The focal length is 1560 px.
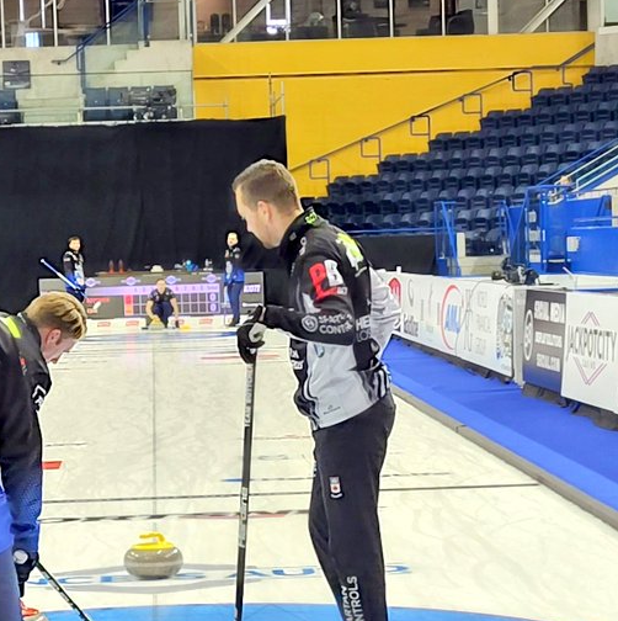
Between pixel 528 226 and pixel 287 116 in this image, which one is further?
pixel 287 116

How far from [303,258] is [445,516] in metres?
4.43

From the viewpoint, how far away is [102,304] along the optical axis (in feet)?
95.1

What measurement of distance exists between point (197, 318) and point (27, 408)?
26.3 m

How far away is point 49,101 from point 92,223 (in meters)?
2.52

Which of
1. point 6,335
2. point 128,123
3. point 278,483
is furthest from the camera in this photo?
point 128,123

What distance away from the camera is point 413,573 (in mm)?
7648

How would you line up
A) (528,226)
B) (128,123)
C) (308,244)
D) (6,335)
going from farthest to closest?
1. (128,123)
2. (528,226)
3. (308,244)
4. (6,335)

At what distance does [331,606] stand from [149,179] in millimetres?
24168

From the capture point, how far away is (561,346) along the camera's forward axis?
14.5 m

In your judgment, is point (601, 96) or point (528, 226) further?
point (601, 96)

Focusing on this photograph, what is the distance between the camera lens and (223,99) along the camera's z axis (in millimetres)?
33673

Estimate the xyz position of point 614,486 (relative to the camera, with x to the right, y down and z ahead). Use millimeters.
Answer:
(1956, 1125, 10084)

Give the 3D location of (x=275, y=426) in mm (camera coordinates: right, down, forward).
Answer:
(-302, 1039, 13926)

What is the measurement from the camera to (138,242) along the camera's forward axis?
102ft

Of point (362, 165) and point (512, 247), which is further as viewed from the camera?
point (362, 165)

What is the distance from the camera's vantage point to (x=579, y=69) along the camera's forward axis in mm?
34977

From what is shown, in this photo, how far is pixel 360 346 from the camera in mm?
5188

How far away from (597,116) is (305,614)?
26557 millimetres

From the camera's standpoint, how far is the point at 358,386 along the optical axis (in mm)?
5191

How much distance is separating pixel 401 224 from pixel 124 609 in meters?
24.4

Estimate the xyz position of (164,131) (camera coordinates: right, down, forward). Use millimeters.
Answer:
(-2828, -3496, 30567)

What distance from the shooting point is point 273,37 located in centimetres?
3527
